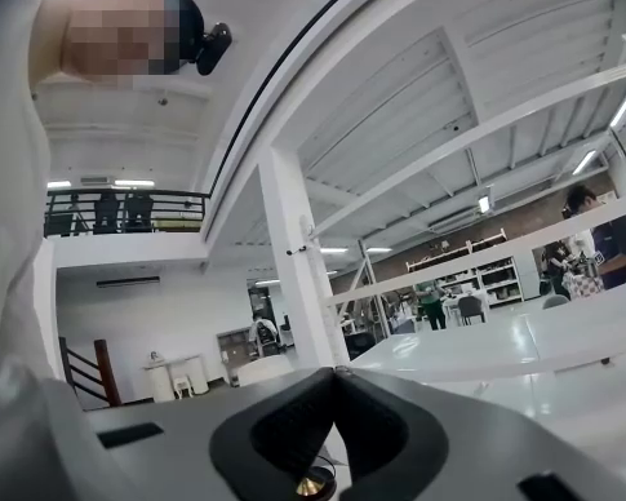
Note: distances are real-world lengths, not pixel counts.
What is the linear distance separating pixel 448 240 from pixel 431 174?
15.695 ft

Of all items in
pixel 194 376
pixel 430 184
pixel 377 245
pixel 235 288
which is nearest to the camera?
pixel 430 184

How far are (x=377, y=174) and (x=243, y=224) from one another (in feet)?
6.398

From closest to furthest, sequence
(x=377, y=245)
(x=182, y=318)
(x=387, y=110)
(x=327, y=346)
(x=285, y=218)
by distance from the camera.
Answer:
(x=327, y=346) < (x=285, y=218) < (x=387, y=110) < (x=182, y=318) < (x=377, y=245)

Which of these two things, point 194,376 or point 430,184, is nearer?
point 430,184

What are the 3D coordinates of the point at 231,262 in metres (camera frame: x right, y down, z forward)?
(-1.820, 0.250, 4.242)

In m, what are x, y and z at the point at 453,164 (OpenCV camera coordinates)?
(0.622, -0.408, 0.726)

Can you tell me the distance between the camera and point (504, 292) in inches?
140.34

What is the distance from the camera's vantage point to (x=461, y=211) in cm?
392.6

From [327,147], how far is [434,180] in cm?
135.2

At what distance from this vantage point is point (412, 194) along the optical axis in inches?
37.56

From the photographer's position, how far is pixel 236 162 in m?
1.822

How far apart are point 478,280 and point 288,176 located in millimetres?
5365

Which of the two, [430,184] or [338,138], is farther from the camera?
[338,138]

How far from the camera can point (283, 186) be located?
134.5 centimetres

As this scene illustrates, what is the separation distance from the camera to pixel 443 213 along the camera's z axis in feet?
13.399

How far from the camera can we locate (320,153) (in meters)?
1.961

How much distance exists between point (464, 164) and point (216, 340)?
4.737 metres

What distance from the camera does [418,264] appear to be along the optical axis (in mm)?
4565

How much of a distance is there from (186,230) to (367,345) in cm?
364.7

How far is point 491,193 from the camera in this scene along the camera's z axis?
2.927m

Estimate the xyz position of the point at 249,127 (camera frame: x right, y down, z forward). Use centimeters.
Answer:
(-53.6, -102.8, 149.1)
